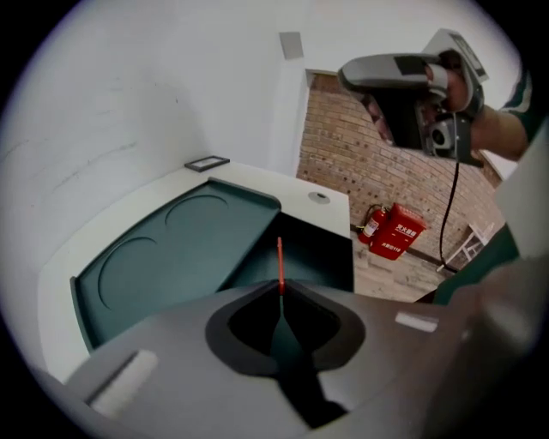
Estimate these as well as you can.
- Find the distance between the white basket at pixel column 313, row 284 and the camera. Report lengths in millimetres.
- This photo doesn't show any white basket.
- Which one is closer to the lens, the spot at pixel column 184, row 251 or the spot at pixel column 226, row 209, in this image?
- the spot at pixel column 184, row 251
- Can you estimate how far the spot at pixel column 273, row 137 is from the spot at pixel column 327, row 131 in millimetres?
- ~461 mm
